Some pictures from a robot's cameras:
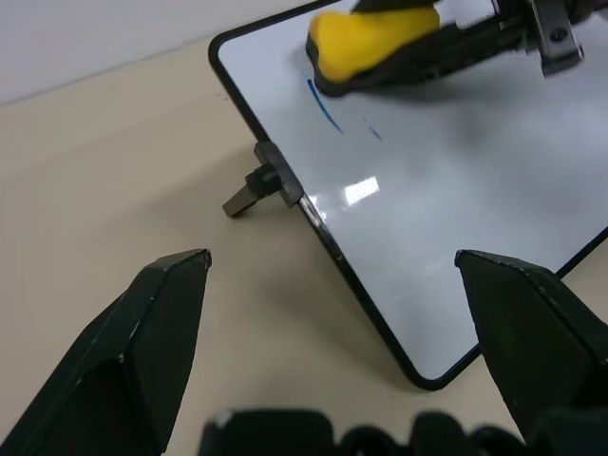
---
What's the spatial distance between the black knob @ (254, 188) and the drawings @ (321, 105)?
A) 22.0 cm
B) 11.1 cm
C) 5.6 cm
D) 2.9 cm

C

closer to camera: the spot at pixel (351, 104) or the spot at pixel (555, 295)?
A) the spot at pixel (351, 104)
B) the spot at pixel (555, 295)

B

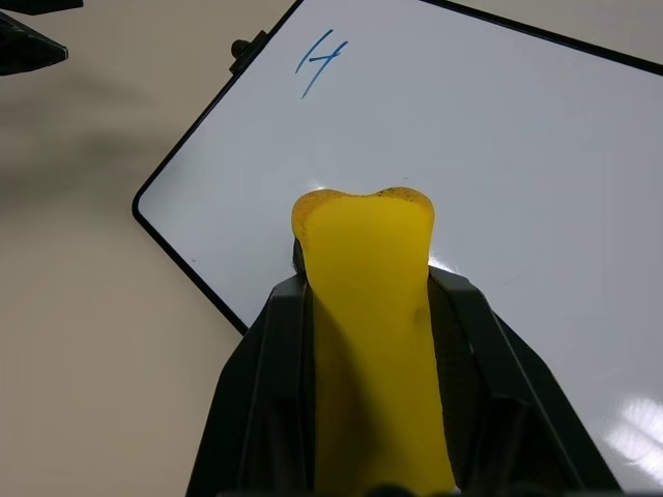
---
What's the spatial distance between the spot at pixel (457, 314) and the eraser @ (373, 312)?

1.8 cm

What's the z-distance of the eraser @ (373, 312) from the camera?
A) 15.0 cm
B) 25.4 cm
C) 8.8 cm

C

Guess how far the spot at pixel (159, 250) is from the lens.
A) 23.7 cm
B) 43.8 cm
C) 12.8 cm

A

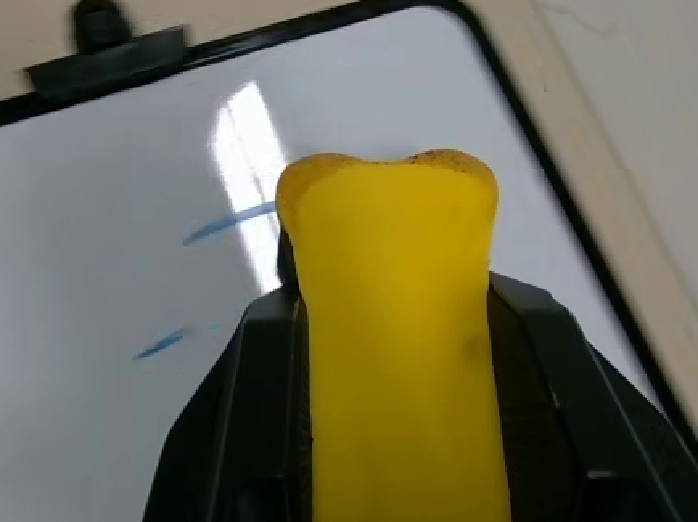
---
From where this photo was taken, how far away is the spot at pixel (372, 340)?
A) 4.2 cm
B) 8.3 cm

B

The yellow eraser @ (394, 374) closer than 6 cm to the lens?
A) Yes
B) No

B

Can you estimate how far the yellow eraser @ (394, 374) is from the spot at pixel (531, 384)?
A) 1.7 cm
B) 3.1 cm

A

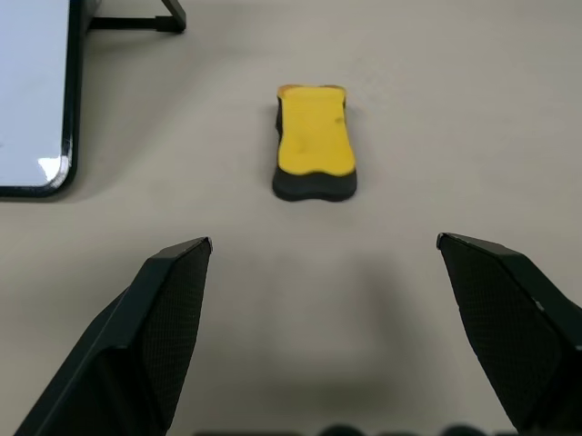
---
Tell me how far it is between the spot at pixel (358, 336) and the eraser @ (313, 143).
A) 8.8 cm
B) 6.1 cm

A

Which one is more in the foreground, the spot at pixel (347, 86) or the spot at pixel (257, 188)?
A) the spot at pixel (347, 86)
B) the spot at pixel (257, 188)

B

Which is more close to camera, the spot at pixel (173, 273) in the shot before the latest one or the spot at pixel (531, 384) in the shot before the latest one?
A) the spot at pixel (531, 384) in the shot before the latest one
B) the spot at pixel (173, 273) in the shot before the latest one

A

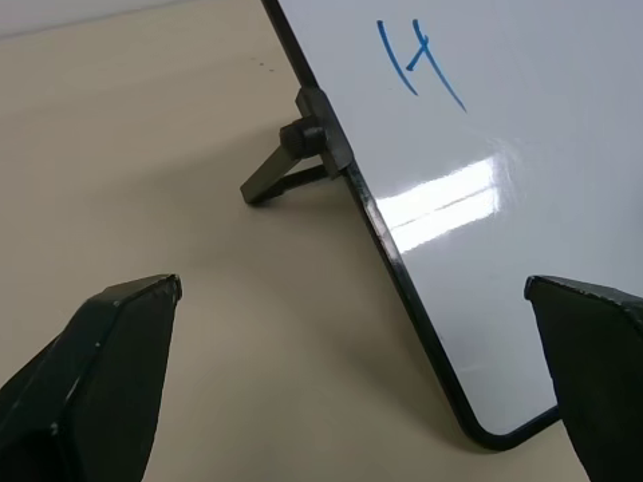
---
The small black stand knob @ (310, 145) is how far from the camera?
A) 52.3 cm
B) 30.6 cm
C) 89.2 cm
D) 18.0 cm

D

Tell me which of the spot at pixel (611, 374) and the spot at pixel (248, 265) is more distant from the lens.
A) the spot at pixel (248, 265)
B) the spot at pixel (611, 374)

A

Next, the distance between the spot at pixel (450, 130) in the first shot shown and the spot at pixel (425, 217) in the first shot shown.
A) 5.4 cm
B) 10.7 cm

A

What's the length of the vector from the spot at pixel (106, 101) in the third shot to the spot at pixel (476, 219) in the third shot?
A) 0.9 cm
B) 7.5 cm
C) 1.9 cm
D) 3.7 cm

B

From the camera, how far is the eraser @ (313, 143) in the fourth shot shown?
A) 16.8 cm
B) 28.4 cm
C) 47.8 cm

A

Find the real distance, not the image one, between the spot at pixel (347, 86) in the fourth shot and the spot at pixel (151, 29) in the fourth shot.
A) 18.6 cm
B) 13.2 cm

B

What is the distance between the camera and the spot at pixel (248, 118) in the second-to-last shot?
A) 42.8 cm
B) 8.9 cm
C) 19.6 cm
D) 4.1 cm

C

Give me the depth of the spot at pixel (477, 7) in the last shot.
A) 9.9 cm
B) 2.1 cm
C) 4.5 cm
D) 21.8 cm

D

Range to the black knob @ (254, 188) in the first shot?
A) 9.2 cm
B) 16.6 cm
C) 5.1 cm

B

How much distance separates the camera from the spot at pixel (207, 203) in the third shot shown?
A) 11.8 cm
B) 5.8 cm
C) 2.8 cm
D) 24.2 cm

A

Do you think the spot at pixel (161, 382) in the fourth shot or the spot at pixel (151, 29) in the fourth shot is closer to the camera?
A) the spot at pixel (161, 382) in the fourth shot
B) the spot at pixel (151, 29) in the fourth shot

A

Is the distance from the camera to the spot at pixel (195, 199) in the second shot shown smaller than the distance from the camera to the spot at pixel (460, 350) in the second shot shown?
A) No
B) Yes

A

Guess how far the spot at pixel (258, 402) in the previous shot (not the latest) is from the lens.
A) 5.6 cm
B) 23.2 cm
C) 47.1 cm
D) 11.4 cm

D

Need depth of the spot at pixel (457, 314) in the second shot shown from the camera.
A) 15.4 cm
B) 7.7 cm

B

